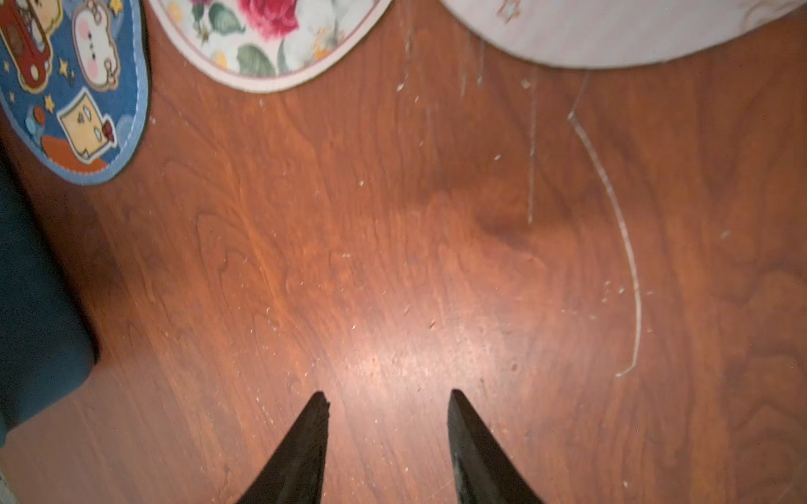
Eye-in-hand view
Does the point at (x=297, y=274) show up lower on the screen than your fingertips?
No.
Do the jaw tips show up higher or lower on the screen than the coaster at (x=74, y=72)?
In the image, the jaw tips appear lower than the coaster at (x=74, y=72).
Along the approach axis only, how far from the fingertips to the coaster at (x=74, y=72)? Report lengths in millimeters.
The approach-axis offset between the TCP and the coaster at (x=74, y=72) is 160 millimeters.
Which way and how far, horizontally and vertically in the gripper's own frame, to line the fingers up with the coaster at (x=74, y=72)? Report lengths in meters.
The sideways and vertical offset from the gripper's axis to the coaster at (x=74, y=72) is 0.22 meters left and 0.10 meters up.
